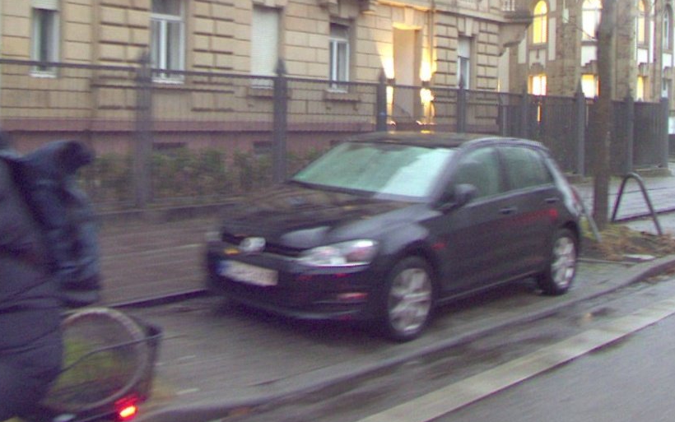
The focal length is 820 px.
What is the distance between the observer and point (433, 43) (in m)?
25.5

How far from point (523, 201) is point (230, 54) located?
41.6ft

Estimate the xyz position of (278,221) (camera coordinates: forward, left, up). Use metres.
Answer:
(6.19, 0.45, -0.08)

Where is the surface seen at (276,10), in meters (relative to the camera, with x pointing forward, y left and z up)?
(20.51, 1.52, 4.91)

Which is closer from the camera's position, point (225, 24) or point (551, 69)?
point (225, 24)

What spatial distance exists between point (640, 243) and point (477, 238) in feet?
14.6

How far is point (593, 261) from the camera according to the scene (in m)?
9.51

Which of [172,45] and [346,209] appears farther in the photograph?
[172,45]

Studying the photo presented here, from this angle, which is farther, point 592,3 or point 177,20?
point 592,3

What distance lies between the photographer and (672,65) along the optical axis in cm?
4143

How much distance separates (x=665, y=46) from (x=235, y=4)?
27.8 m

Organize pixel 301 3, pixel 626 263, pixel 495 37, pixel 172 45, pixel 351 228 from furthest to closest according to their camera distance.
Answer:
pixel 495 37 → pixel 301 3 → pixel 172 45 → pixel 626 263 → pixel 351 228

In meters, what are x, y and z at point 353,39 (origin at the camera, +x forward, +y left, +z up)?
(22.91, -0.44, 4.62)

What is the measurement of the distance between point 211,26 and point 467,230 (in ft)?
42.6

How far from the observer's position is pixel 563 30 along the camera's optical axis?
38222mm

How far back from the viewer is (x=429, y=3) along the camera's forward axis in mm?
25058

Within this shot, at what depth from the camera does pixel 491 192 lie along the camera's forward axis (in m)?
7.56

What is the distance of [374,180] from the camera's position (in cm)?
794

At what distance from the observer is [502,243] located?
7.04 metres

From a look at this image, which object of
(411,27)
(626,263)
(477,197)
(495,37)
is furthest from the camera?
(495,37)

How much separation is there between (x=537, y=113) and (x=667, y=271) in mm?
9111

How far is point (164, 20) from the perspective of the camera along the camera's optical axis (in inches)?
692

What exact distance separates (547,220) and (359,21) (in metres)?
16.1
